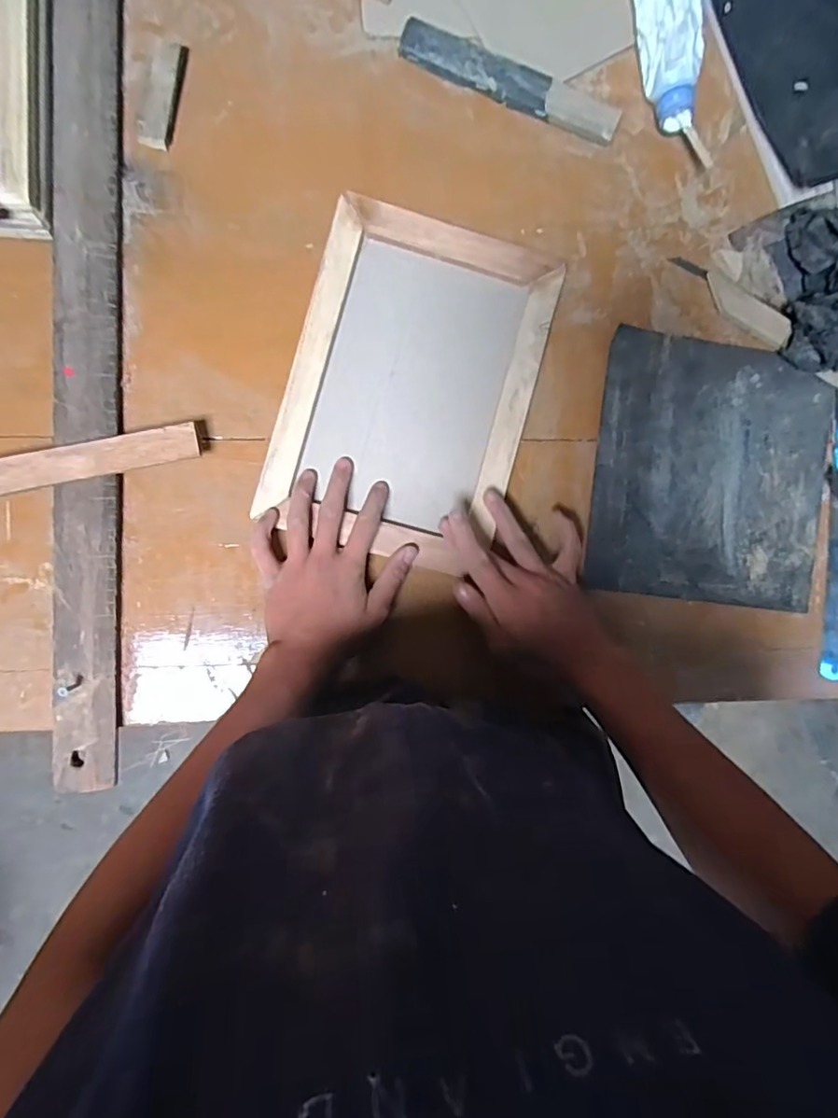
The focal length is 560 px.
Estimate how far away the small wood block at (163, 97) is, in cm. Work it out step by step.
Edge pixels: (173, 43), (151, 149)
Actual size ≈ 9.2 cm
Size in the image = √((173 - 151)² + (149 - 43)²) = 108 px
Distance = focal length · actual size / size in the image = 560 · 9.2 / 108 = 47.7 cm
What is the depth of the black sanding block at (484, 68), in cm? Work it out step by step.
Edge pixels: (401, 34), (546, 97)
Actual size ≈ 14.1 cm
Size in the image = √((546 - 401)² + (97 - 34)²) = 158 px
Distance = focal length · actual size / size in the image = 560 · 14.1 / 158 = 50.0 cm
